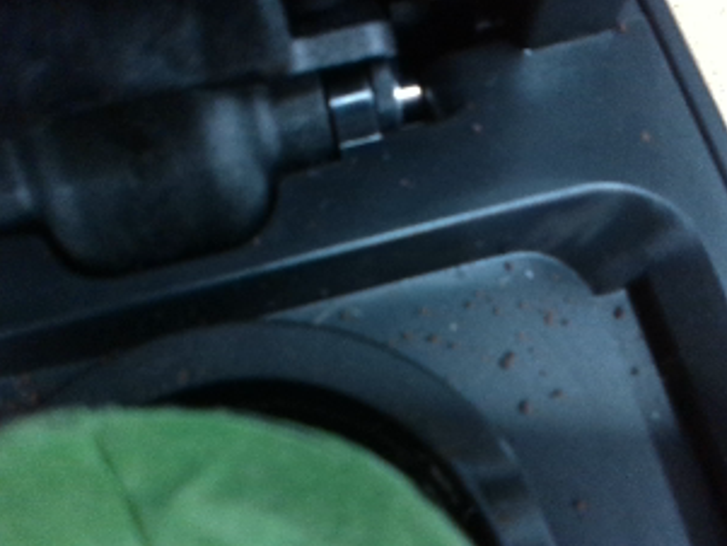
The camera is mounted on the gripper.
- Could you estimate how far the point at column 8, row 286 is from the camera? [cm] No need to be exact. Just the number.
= 7
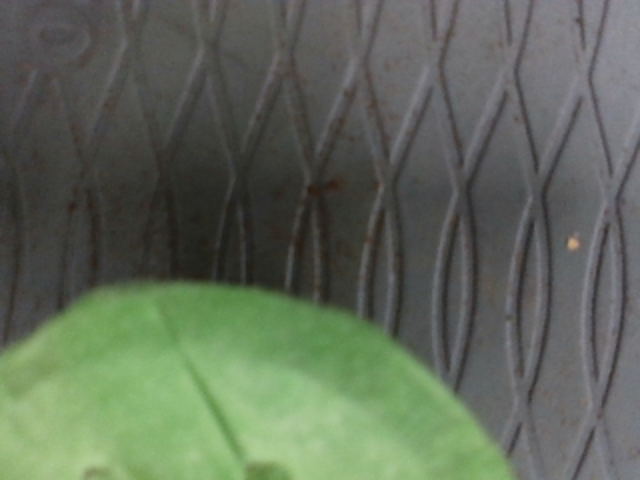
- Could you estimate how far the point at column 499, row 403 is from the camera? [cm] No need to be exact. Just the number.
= 8
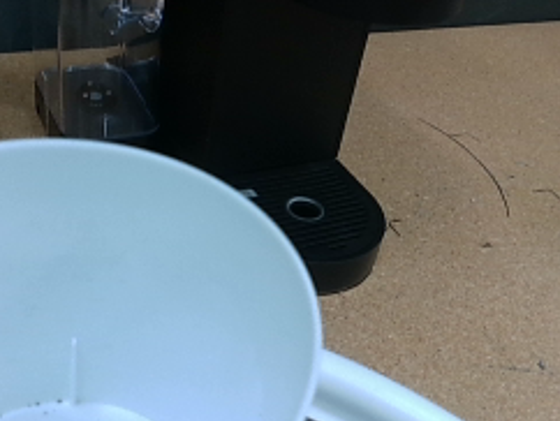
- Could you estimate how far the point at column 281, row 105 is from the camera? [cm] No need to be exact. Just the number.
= 50
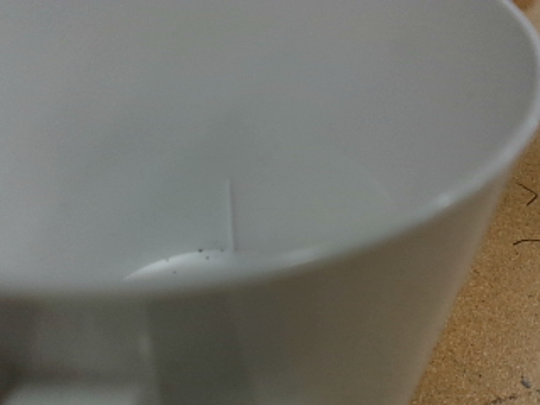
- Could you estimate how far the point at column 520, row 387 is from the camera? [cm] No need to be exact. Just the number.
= 29
